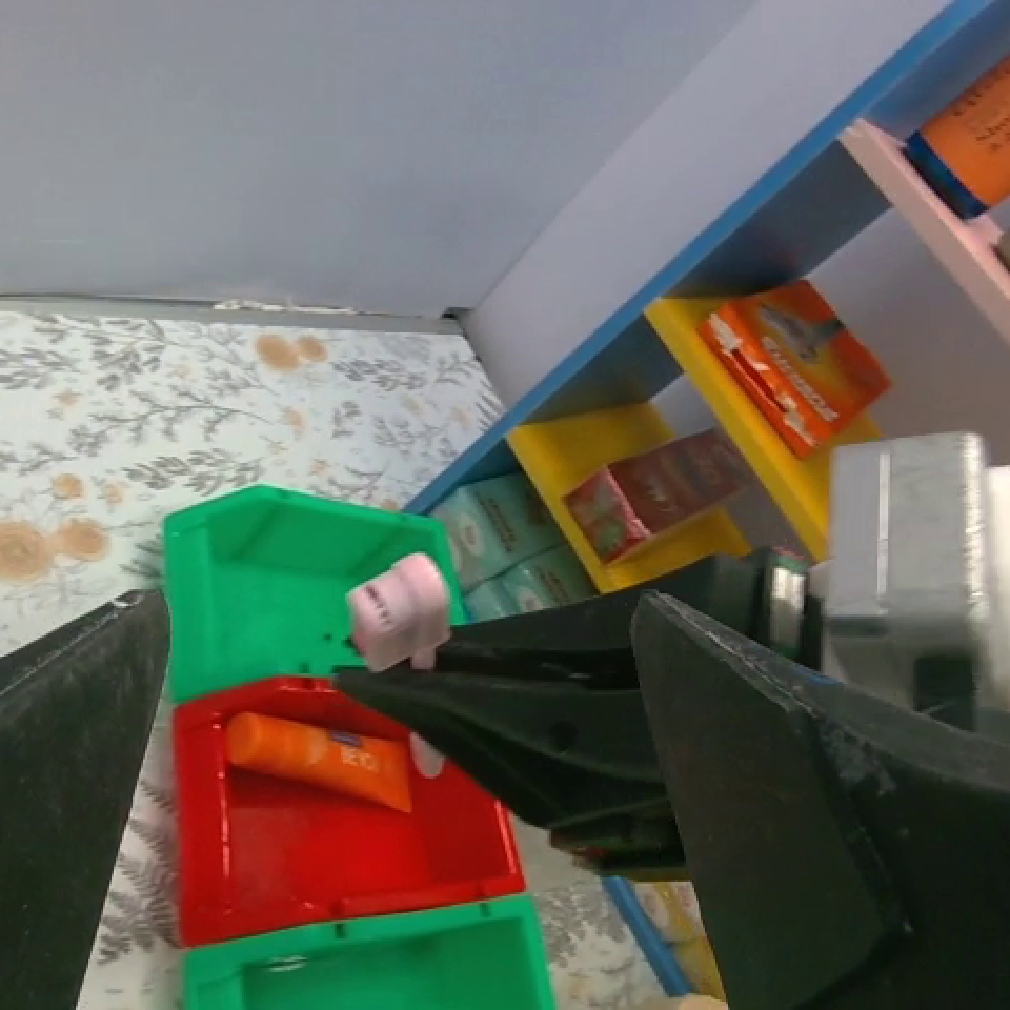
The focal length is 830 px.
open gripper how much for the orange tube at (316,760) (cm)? 3.1
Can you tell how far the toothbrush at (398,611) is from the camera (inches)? 7.4
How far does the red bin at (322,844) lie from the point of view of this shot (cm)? 47.7
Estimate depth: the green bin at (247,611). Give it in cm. 53.5
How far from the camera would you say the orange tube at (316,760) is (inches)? 18.0
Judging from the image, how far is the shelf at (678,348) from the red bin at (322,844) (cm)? 35.5
